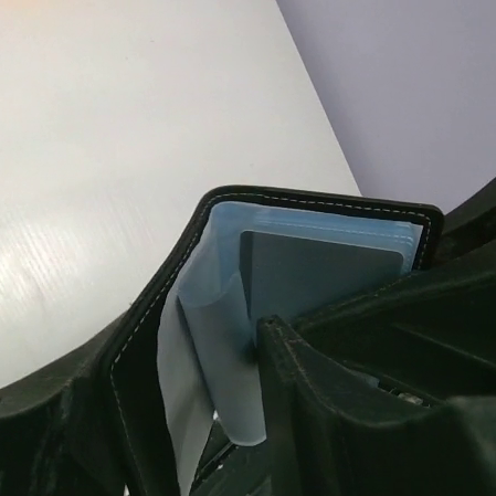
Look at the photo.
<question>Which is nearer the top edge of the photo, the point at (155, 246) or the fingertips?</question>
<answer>the point at (155, 246)</answer>
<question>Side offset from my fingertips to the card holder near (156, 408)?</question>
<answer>left 1.2 cm</answer>
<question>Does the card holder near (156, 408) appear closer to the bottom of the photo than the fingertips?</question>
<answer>yes</answer>
